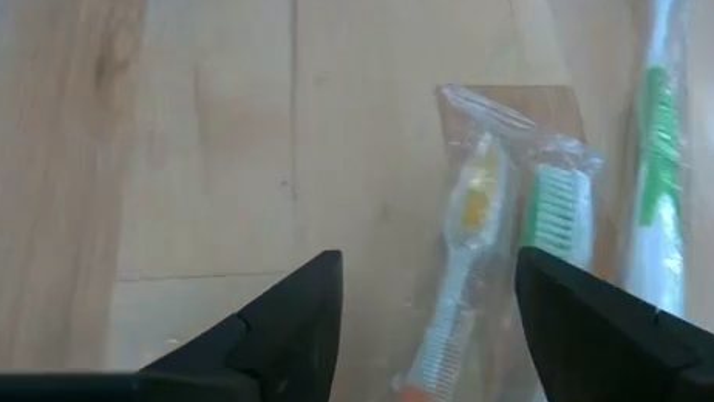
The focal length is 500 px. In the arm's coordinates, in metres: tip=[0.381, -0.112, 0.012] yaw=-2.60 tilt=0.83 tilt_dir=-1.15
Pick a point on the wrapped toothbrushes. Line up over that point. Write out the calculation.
Wrapped toothbrushes: pixel (467, 269)
Going straight down, the gripper lands at: (419, 293)
Offset right in the picture ≈ 0.013 m
Offset up in the picture ≈ 0.006 m
Picture right, in the arm's axes = (cos(yaw), sin(yaw)) = (cos(-2.60), sin(-2.60)) = (-0.857, -0.516)
Picture up, in the arm's axes = (-sin(yaw), cos(yaw)) = (0.516, -0.857)
Move = offset right · picture right + offset up · picture up = 0.013 · (-0.857, -0.516) + 0.006 · (0.516, -0.857) = (-0.008, -0.012) m
New position = tip + move = (0.381, -0.112) + (-0.008, -0.012) = (0.373, -0.124) m
Length of the move = √((-0.008)² + (-0.012)²) = 0.014 m
Lined up before moving (within 0.02 m)? 0.014 < 0.02, so yes
